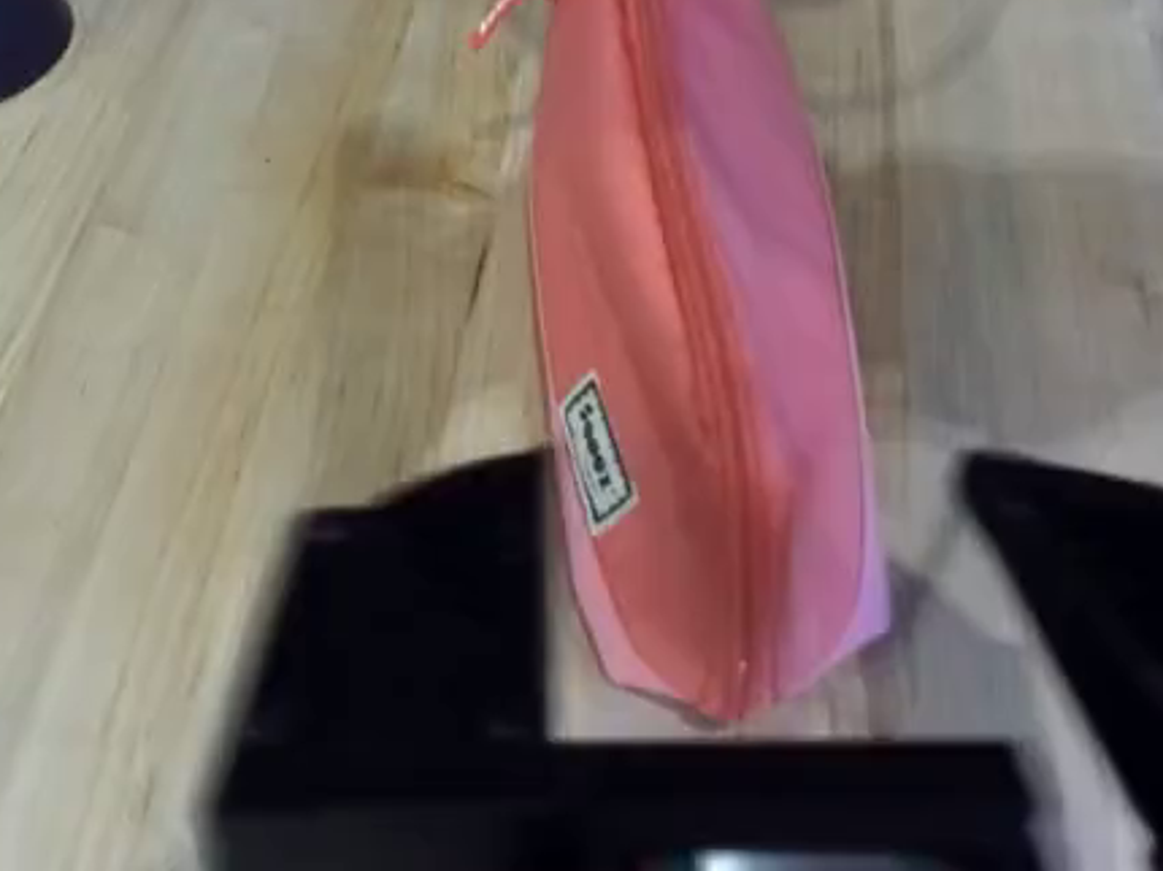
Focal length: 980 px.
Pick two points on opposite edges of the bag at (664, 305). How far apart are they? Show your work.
Physical size ~ 7.8 cm
Edges: (537, 329), (843, 273)
Size in pixels = sqrt((843 - 537)**2 + (329 - 273)**2) = 311 px
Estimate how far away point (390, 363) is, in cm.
30.7
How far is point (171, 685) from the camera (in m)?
0.262
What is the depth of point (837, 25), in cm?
37.2
